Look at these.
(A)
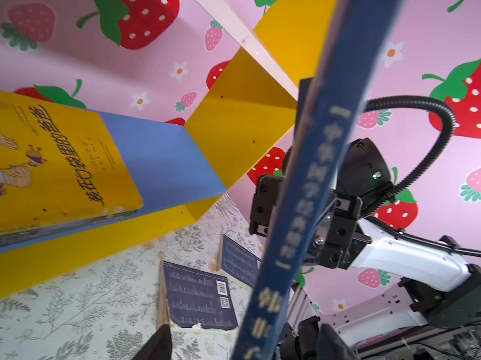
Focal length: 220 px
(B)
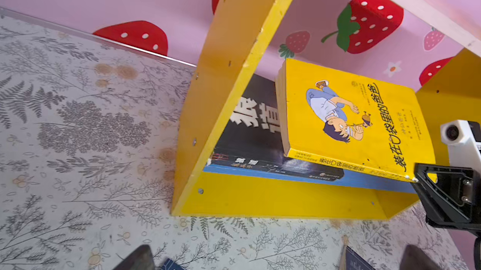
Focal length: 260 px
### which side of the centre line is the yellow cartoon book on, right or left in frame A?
left

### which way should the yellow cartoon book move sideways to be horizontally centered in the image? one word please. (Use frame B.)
left

